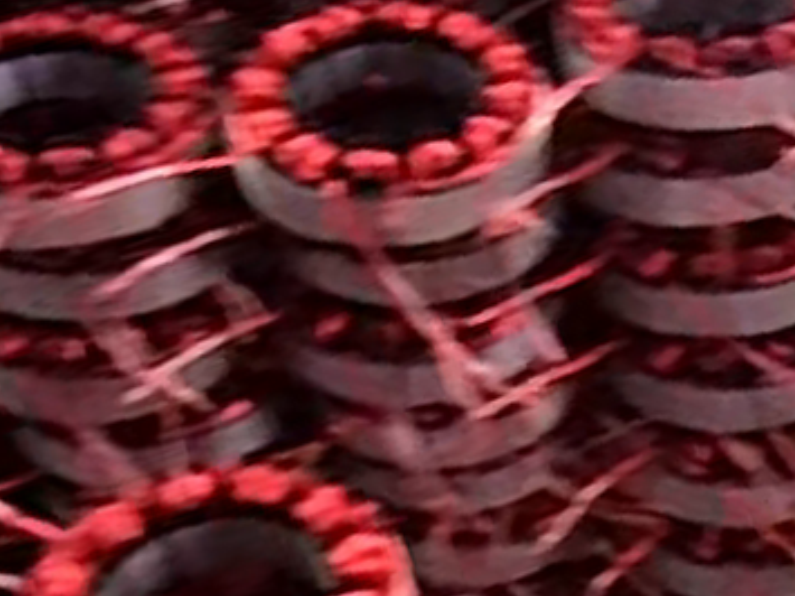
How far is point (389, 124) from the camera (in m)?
0.45
